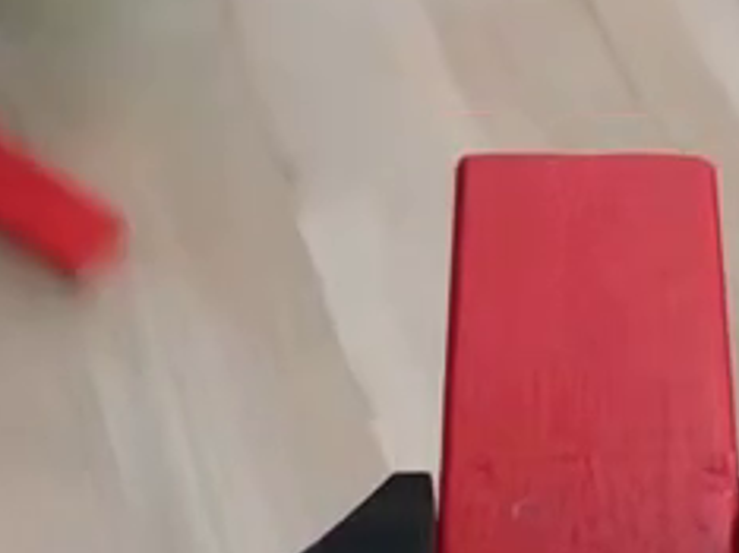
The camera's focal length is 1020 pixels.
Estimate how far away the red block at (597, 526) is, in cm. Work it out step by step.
Real span ≈ 2.7 cm
Edges: (440, 526), (737, 526)
Span in pixels = 737 - 440 = 297 px
Distance = focal length × real span / span in pixels = 1020 × 2.7 / 297 = 9.3 cm
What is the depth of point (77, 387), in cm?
37.1
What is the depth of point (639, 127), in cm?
50.1
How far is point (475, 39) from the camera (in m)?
0.49
